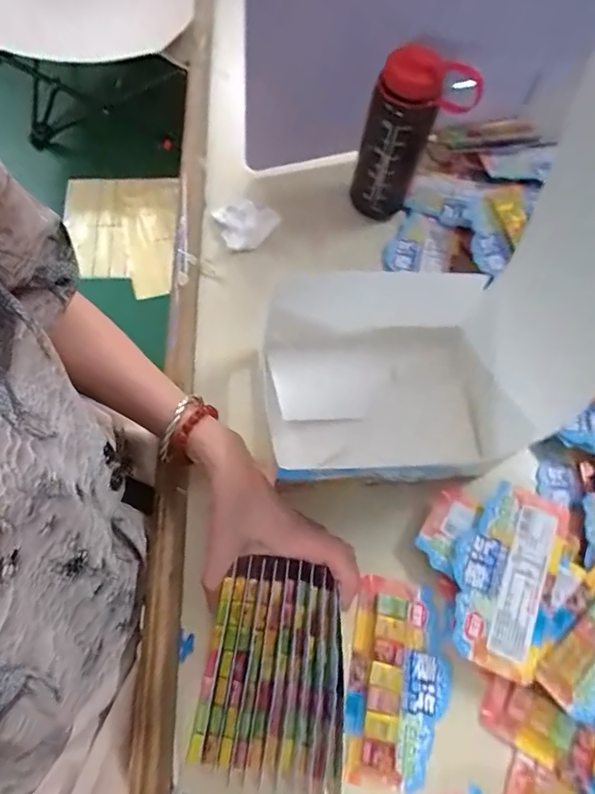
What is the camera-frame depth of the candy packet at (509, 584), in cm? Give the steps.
Opposite edges: (522, 490), (481, 667)
Physical size parallel to the image plane ≈ 14.9 cm
Size in pixels = sqrt((522 - 481)^2 + (667 - 490)^2) = 182 px
Focal length ≈ 490 px
Distance = focal length * physical size / size in pixels = 490 * 14.9 / 182 = 40.1 cm
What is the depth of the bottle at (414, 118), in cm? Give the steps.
Opposite edges: (442, 54), (367, 218)
Physical size parallel to the image plane ≈ 19.0 cm
Size in pixels = sqrt((442 - 367)^2 + (218 - 54)^2) = 180 px
Distance = focal length * physical size / size in pixels = 490 * 19.0 / 180 = 51.7 cm
